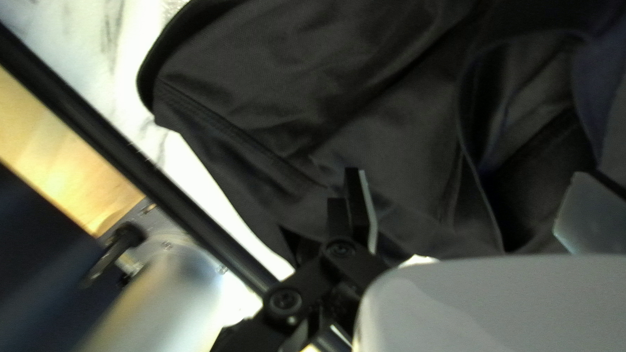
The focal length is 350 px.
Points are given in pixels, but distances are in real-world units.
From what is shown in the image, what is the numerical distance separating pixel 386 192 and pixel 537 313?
0.457 feet

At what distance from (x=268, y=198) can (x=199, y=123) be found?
0.187 ft

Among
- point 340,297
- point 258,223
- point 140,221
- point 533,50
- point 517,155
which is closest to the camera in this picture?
point 340,297

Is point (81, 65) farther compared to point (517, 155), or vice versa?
point (81, 65)

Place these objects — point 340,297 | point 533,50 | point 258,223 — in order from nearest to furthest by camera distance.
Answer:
point 340,297 < point 533,50 < point 258,223

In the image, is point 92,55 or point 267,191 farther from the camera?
point 92,55

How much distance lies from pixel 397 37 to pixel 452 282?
132 millimetres

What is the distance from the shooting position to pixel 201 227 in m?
0.309

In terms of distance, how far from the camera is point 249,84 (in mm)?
189

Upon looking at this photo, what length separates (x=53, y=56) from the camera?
25.2 cm

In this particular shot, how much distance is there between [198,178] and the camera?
28.3 cm

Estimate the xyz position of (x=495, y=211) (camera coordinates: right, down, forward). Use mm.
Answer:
(104, 15, 203)

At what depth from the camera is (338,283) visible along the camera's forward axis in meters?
0.096

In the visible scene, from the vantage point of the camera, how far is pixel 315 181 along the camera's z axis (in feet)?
0.649

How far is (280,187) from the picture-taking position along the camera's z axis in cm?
20.4

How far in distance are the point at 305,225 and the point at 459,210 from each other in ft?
0.296

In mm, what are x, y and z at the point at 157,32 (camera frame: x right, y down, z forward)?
(-99, -96, 221)

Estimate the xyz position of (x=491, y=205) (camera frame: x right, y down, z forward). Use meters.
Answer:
(0.101, 0.012, 0.202)

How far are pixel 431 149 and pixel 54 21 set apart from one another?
25.8cm

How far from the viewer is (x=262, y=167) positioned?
205mm

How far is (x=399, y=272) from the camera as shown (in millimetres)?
76

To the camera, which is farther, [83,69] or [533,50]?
[83,69]

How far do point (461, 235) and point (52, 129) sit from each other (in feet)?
1.117
